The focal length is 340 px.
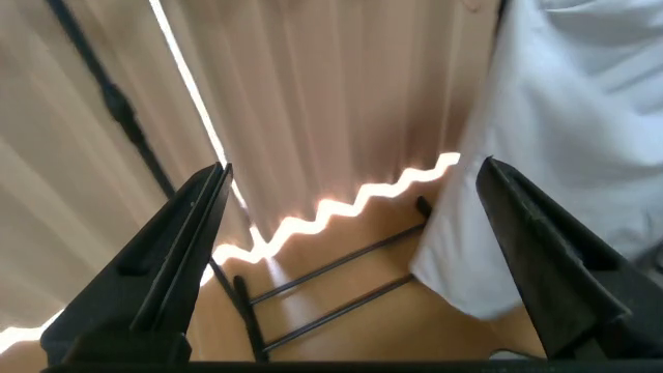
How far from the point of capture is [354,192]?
1247mm

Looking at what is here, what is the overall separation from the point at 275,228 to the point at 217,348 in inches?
16.47

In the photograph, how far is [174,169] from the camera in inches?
35.44

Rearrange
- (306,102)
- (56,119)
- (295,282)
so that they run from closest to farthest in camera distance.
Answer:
(56,119)
(306,102)
(295,282)

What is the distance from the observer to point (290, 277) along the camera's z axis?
3.880 feet

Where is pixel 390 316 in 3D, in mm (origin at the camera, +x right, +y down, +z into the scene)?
(191, 411, 1062)

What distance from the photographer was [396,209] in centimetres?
133.2

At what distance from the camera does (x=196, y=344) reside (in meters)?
1.044

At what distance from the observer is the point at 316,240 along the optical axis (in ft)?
4.164

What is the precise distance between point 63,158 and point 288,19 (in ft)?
1.975

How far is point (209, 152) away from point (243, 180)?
145 millimetres

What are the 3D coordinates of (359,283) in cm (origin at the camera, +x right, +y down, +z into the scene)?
(10.3, 32.9, 114.6)

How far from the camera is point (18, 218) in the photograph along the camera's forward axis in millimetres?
810

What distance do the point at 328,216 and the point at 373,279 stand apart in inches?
11.33

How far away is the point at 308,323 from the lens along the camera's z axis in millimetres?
1070

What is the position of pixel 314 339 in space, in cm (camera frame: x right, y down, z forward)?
(-4.7, 47.1, 103.6)

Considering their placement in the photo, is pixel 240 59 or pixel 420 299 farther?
pixel 420 299

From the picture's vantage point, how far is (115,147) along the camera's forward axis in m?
0.794

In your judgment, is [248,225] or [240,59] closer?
[240,59]

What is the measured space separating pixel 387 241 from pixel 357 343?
0.371 m

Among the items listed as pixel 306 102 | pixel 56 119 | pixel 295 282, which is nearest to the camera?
pixel 56 119

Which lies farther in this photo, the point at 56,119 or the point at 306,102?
the point at 306,102

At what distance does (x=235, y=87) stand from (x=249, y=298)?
2.305 feet
